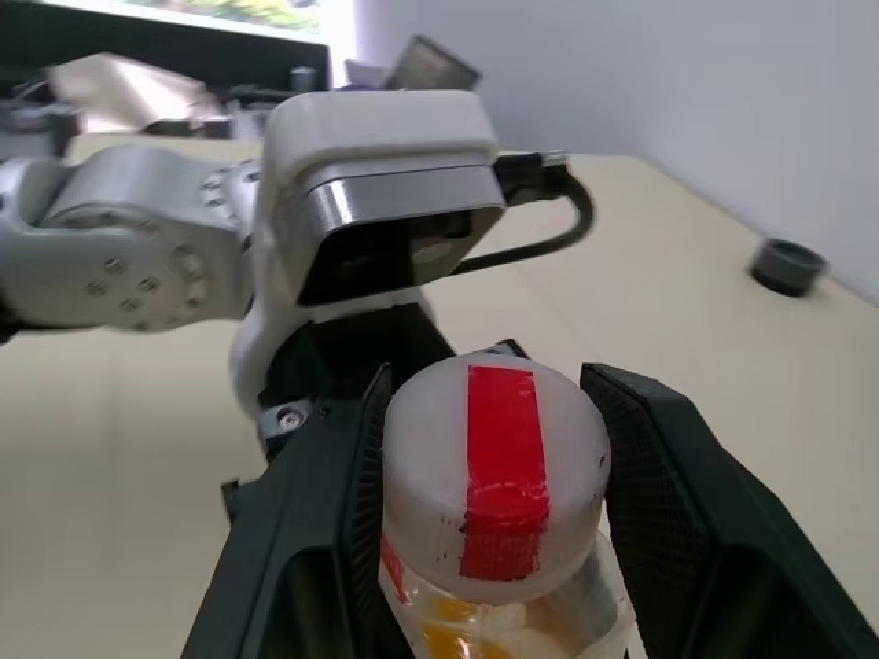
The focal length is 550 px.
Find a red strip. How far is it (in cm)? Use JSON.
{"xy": [508, 497], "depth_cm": 7.7}
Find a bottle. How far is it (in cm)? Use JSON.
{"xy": [499, 569], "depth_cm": 8.1}
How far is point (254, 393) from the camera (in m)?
0.165
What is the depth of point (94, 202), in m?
0.174
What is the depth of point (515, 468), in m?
0.080
